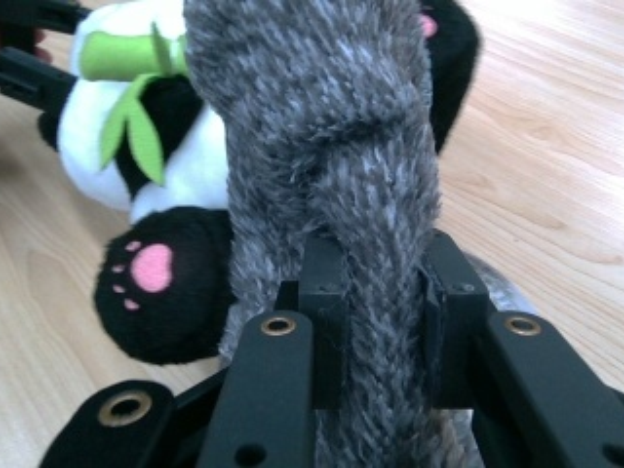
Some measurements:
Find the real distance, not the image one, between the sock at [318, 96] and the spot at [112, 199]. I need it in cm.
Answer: 17.6 centimetres
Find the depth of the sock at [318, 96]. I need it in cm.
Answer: 8.1 centimetres
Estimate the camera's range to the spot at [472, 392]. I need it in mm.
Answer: 75 millimetres
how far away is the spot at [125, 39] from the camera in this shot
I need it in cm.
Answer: 16.4 centimetres
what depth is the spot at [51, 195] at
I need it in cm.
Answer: 30.1 centimetres
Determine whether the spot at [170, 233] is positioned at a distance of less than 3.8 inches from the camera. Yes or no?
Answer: No
